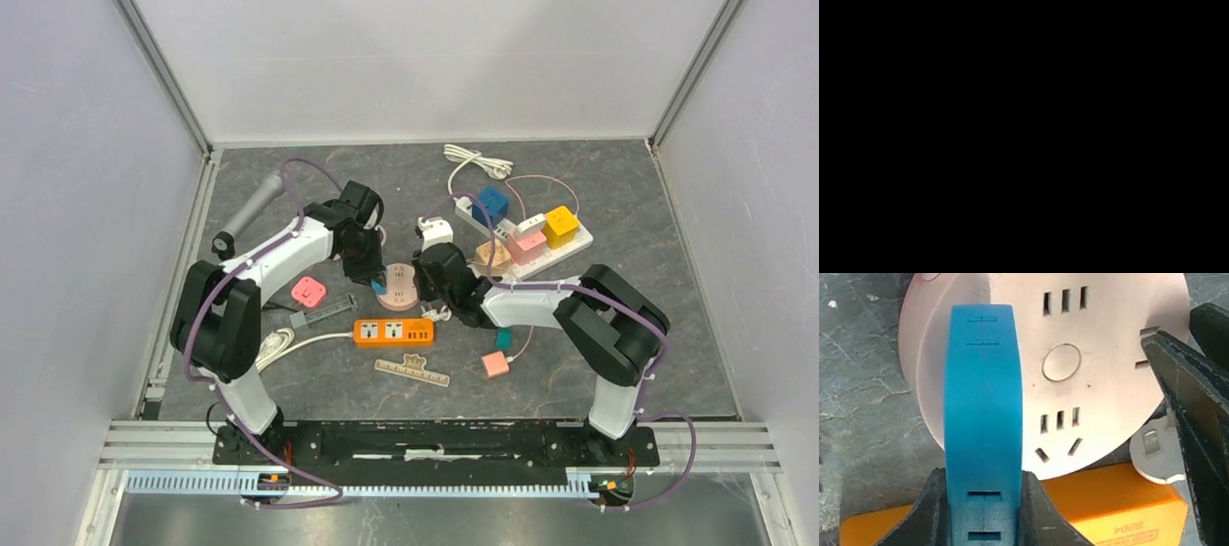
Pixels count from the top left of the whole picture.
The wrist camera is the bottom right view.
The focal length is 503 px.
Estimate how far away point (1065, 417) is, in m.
0.179
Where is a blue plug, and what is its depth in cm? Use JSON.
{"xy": [984, 417], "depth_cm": 10.1}
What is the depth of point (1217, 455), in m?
0.160
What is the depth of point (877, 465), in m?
0.213
